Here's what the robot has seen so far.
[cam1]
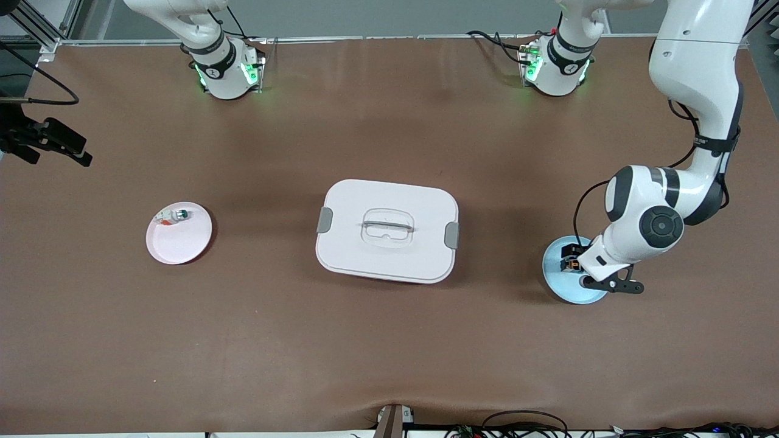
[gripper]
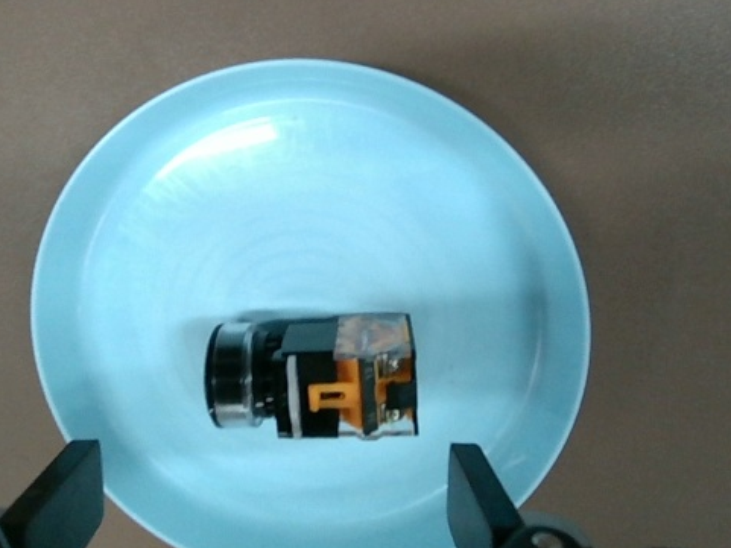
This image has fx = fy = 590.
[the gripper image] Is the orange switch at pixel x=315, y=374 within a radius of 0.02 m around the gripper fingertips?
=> no
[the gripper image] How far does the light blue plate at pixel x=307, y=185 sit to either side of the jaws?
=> right by 0.01 m
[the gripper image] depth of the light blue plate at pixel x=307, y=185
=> 0.20 m
